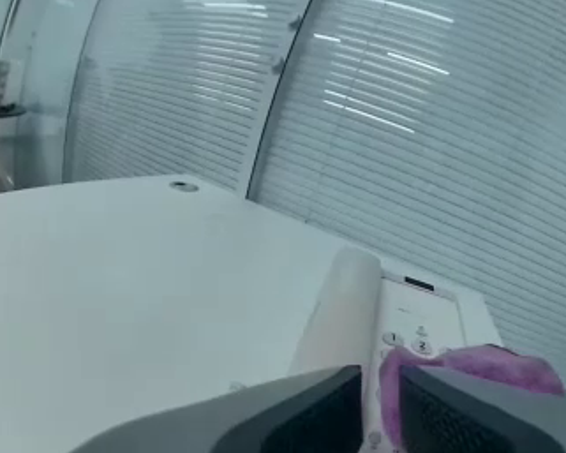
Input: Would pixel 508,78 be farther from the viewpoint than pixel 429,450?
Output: Yes.
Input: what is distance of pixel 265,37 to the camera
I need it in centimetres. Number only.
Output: 60.9
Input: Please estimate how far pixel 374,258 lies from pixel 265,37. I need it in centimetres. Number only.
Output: 61.6
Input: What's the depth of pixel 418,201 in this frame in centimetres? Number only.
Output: 50.9
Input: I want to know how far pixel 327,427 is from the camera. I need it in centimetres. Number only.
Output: 7.9
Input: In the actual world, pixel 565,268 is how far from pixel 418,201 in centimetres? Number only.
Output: 37.9
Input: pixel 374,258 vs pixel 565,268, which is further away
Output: pixel 565,268
